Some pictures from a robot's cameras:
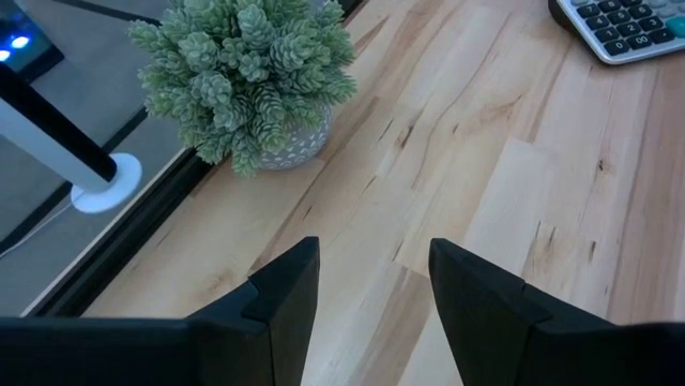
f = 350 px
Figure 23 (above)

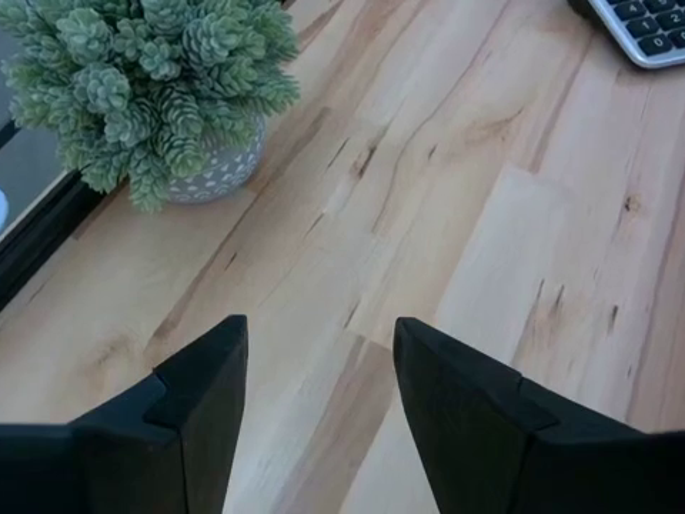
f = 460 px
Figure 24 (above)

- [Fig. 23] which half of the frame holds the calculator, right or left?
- right
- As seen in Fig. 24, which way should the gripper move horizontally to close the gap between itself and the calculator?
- right
